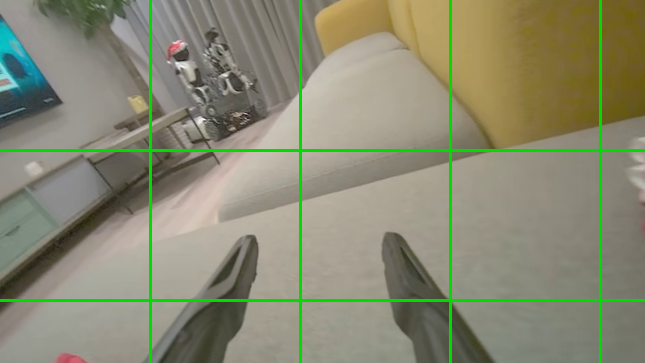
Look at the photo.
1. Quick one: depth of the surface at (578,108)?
Its depth is about 17.0 inches.
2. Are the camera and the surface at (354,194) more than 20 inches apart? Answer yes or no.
no
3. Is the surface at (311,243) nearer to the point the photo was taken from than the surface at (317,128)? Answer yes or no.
yes
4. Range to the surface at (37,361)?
The camera is 12.6 inches from the surface at (37,361).
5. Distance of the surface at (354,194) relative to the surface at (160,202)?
Best guess: 83.3 inches.
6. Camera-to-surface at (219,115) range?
That's 132.9 inches.
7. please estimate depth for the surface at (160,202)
Maybe 84.3 inches.
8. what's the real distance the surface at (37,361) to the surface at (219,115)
About 128.9 inches.
